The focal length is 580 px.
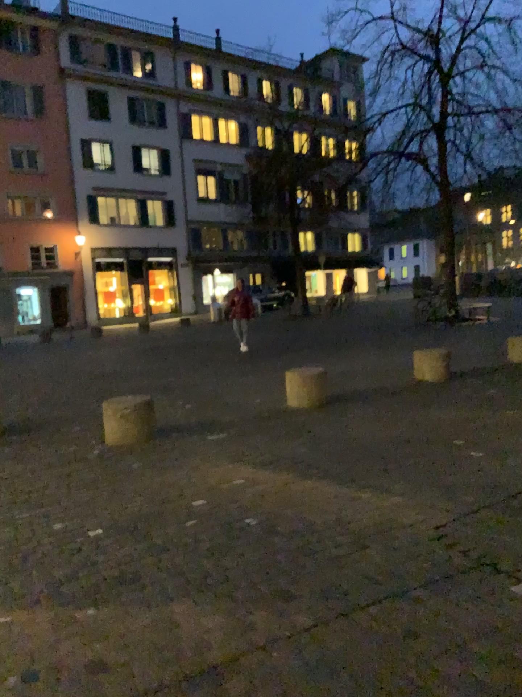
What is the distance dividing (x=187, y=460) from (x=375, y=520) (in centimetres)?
189

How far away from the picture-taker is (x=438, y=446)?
478cm

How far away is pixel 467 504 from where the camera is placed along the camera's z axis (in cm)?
351

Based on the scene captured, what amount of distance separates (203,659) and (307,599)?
56cm

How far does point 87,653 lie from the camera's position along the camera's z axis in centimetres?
220

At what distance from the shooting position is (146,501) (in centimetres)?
383

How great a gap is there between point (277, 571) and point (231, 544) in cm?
41

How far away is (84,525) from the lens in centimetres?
349

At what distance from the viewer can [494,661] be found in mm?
1975

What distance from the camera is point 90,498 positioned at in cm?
399

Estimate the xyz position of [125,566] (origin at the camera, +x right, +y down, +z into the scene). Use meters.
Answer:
(-0.68, 1.13, 2.90)

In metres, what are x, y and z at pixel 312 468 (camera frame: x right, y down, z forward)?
(0.40, 0.97, 4.39)

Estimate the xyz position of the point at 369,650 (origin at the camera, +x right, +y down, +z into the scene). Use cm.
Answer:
(40, 112, 209)

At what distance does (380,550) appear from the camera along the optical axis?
116 inches

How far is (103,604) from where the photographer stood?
2.56m
